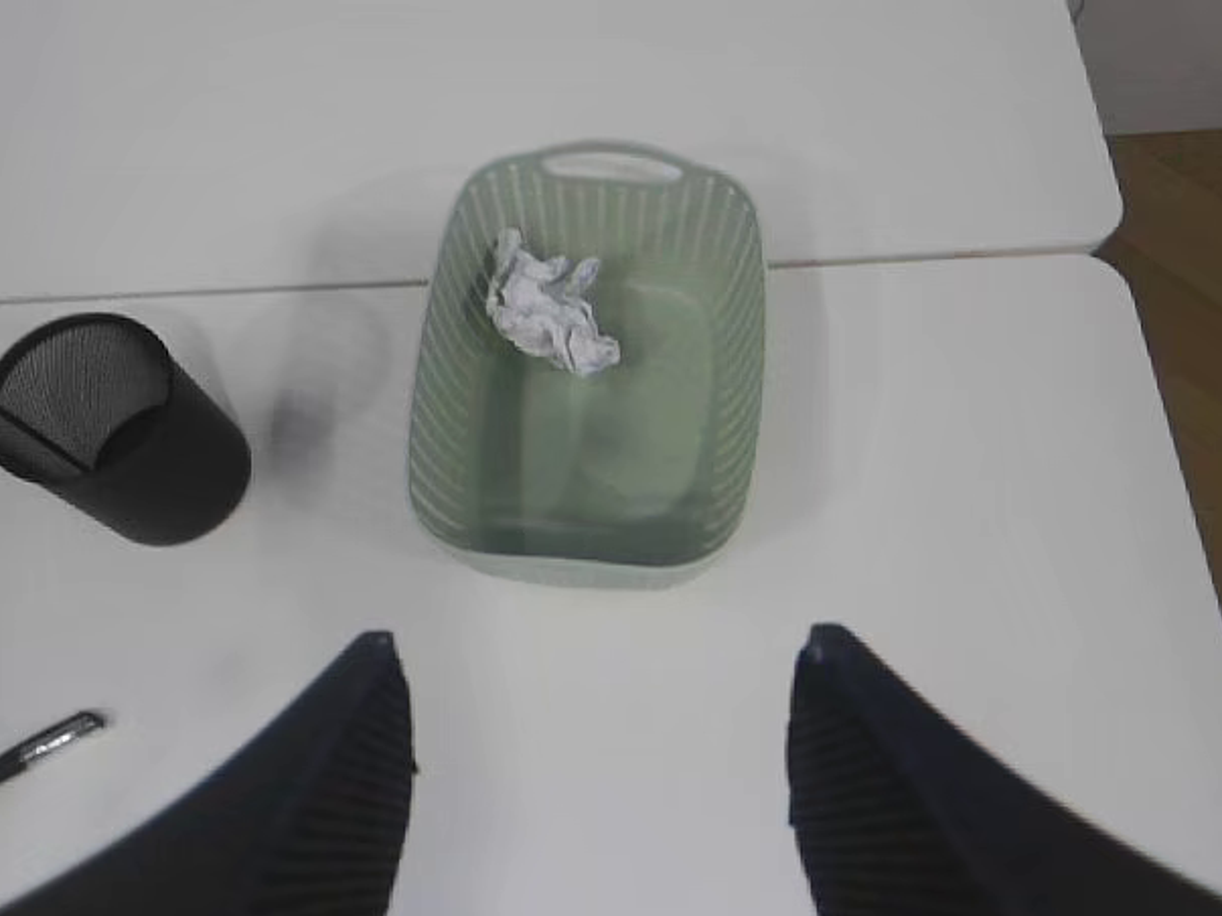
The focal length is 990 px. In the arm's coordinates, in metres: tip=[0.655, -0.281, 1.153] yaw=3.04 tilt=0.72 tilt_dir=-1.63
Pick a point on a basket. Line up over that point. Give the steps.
Basket: at (554, 477)
Spot straight below the gripper: (605, 723)
Error right in the image ≈ -0.025 m
Error up in the image ≈ 0.125 m
Image right, in the arm's axes = (cos(yaw), sin(yaw)) = (cos(3.04), sin(3.04)) = (-0.995, 0.101)
Image up, in the arm's axes = (-sin(yaw), cos(yaw)) = (-0.101, -0.995)
Move = error right × image right + error up × image up = -0.025 × (-0.995, 0.101) + 0.125 × (-0.101, -0.995) = (0.012, -0.127) m
Goal = tip + move = (0.655, -0.281) + (0.012, -0.127) = (0.667, -0.408) m
Length of the move = √(0.012² + (-0.127)²) = 0.128 m
Lined up already (within 0.02 m)? 0.128 ≥ 0.02, so no
